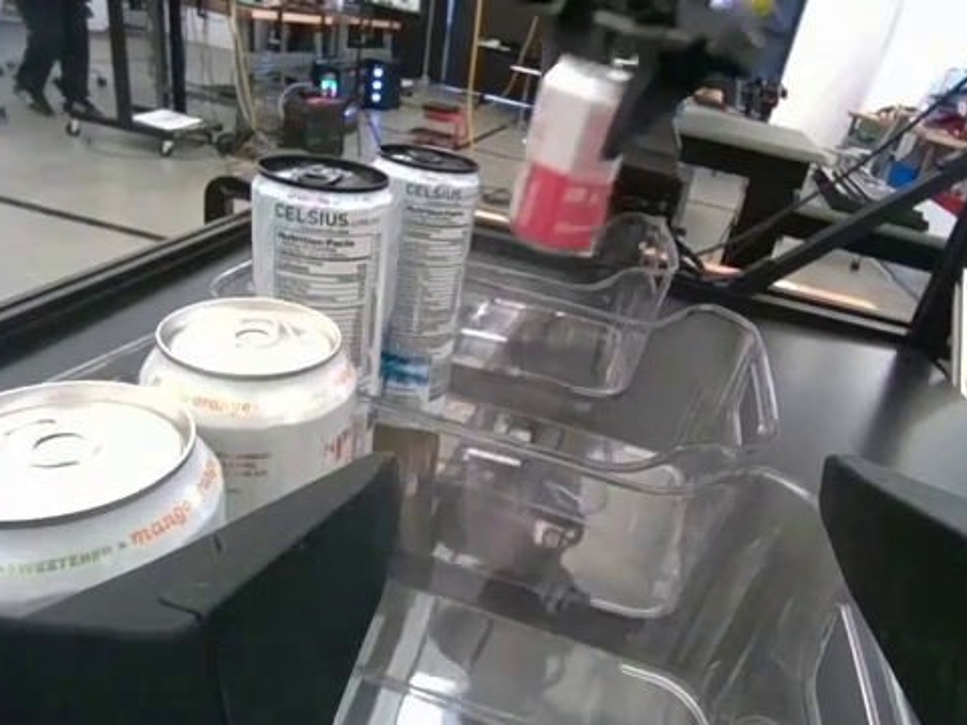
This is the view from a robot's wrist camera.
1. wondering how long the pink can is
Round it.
0.12 metres
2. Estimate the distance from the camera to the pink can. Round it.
0.42 metres
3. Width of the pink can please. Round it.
0.06 metres
